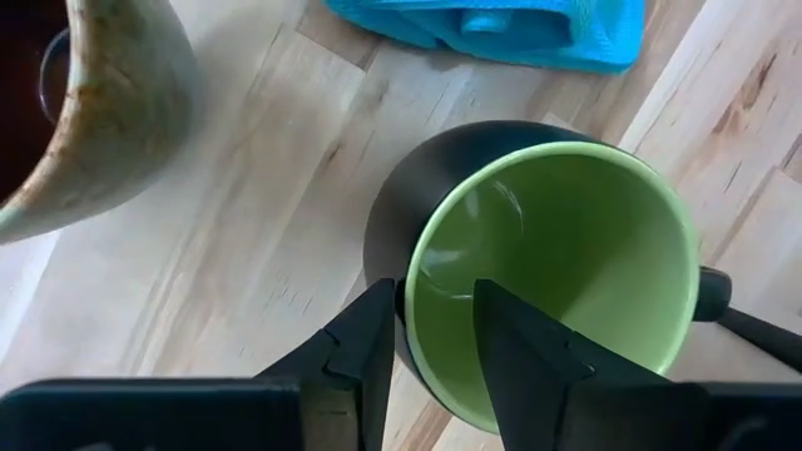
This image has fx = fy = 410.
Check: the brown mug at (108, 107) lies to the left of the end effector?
Yes.

